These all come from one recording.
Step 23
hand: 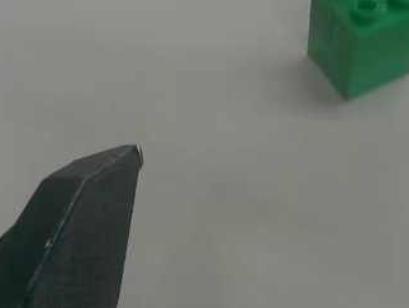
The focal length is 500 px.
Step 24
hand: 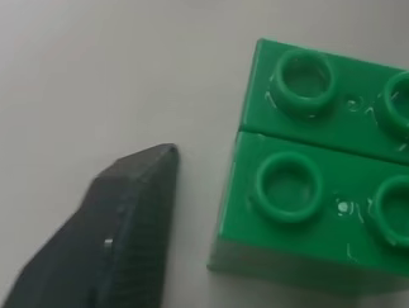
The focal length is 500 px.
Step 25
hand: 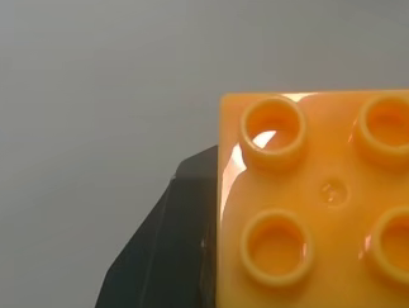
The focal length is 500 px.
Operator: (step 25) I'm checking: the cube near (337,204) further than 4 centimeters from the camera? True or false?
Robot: True.
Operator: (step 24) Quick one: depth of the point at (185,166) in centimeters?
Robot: The point at (185,166) sits 10.3 centimeters from the camera.
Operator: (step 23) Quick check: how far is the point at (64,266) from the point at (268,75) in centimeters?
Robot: The direct distance between the point at (64,266) and the point at (268,75) works out to 14.2 centimeters.
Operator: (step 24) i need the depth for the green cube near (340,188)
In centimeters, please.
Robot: The camera depth at the green cube near (340,188) is 7.8 centimeters.
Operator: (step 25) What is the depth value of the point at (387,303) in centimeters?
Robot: The photo places the point at (387,303) at a depth of 6.4 centimeters.
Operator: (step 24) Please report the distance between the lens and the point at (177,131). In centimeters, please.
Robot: The point at (177,131) is at a depth of 10.6 centimeters.
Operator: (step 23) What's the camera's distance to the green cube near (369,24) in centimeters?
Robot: Along the camera's viewing axis, the green cube near (369,24) is 15.9 centimeters out.
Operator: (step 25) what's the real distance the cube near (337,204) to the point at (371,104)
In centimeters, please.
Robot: The real-world distance between the cube near (337,204) and the point at (371,104) is approximately 1.6 centimeters.
